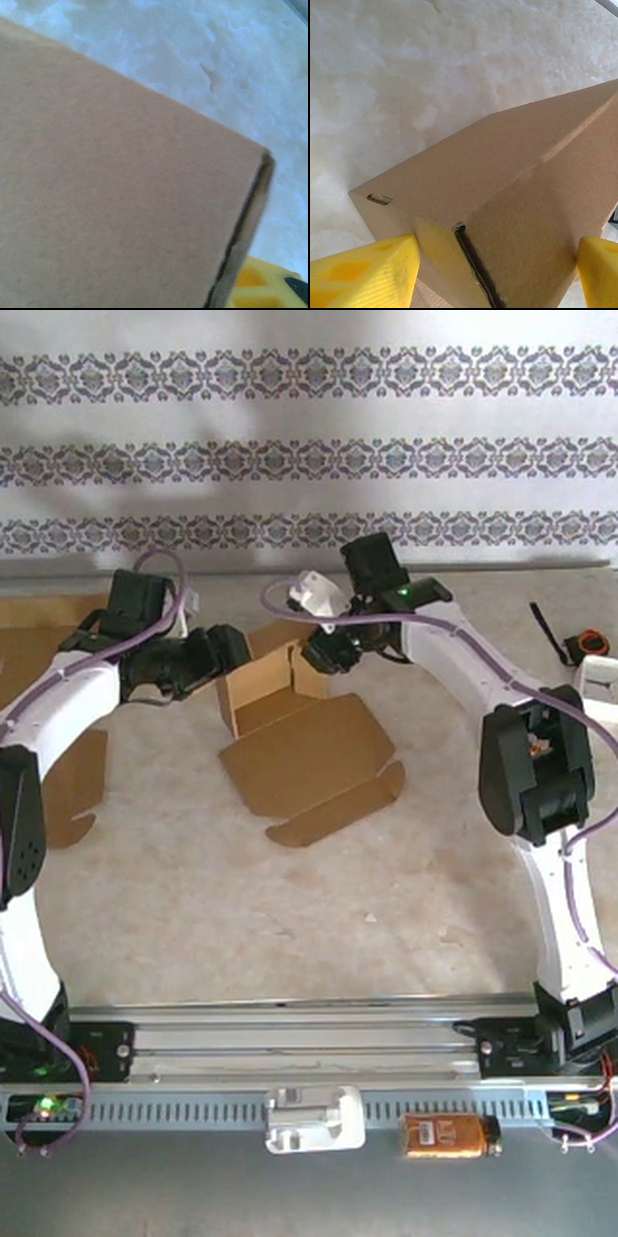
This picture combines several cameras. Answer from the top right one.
gap between jaw tips and the cardboard box at pixel [520, 180]?
~3.0cm

